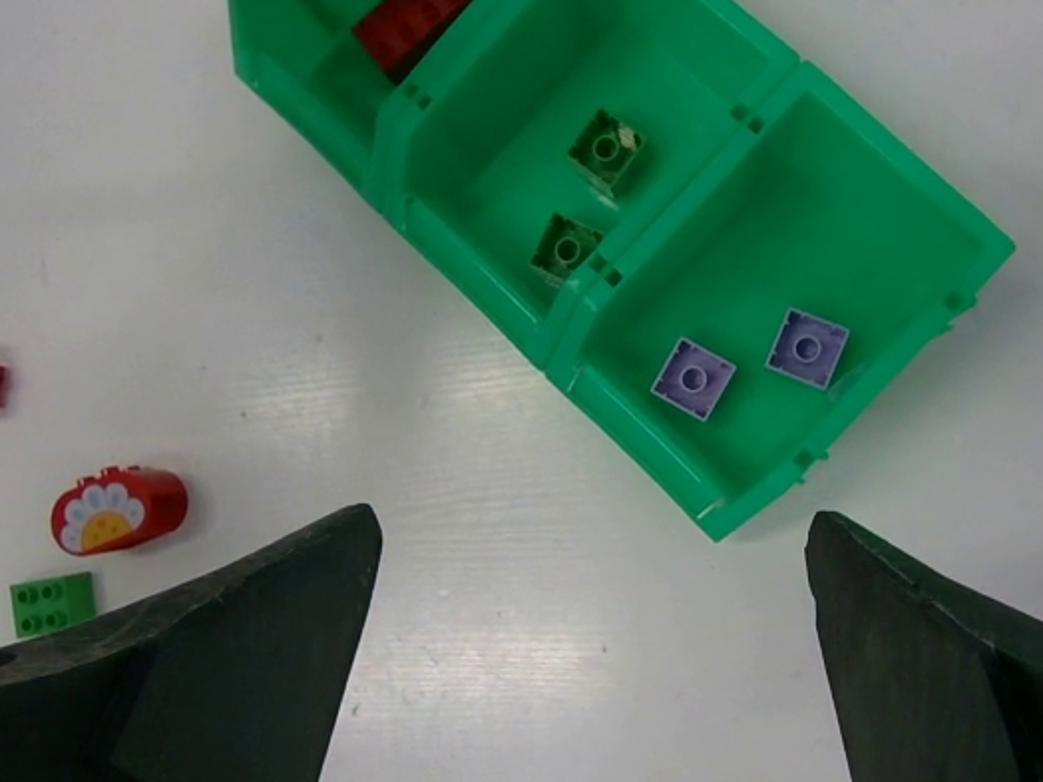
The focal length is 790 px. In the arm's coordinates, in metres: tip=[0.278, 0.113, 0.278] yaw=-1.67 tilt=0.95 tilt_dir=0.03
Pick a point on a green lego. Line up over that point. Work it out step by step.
Green lego: pixel (50, 605)
Where the gripper would land: (695, 499)
Offset right in the picture ≈ -0.370 m
Offset up in the picture ≈ -0.063 m
Picture right, in the arm's axes = (cos(yaw), sin(yaw)) = (cos(-1.67), sin(-1.67)) = (-0.099, -0.995)
Picture up, in the arm's axes = (-sin(yaw), cos(yaw)) = (0.995, -0.099)
Move = offset right * picture right + offset up * picture up = -0.370 * (-0.099, -0.995) + (-0.063) * (0.995, -0.099) = (-0.026, 0.374) m
Goal = tip + move = (0.278, 0.113) + (-0.026, 0.374) = (0.252, 0.487) m
Distance to move = sqrt((-0.026)^2 + 0.374^2) = 0.375 m
Lined up already (within 0.02 m)? 0.375 >= 0.02, so no
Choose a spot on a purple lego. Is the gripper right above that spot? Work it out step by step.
Purple lego: pixel (695, 375)
Where the gripper would land: (695, 499)
Offset right in the picture ≈ -0.001 m
Offset up in the picture ≈ 0.062 m
Picture right, in the arm's axes = (cos(yaw), sin(yaw)) = (cos(-1.67), sin(-1.67)) = (-0.099, -0.995)
Picture up, in the arm's axes = (-sin(yaw), cos(yaw)) = (0.995, -0.099)
Move = offset right * picture right + offset up * picture up = -0.001 * (-0.099, -0.995) + 0.062 * (0.995, -0.099) = (0.062, -0.005) m
Goal = tip + move = (0.278, 0.113) + (0.062, -0.005) = (0.340, 0.108) m
Distance to move = sqrt(0.062^2 + (-0.005)^2) = 0.062 m
Lined up (within 0.02 m)? 0.062 >= 0.02, so no
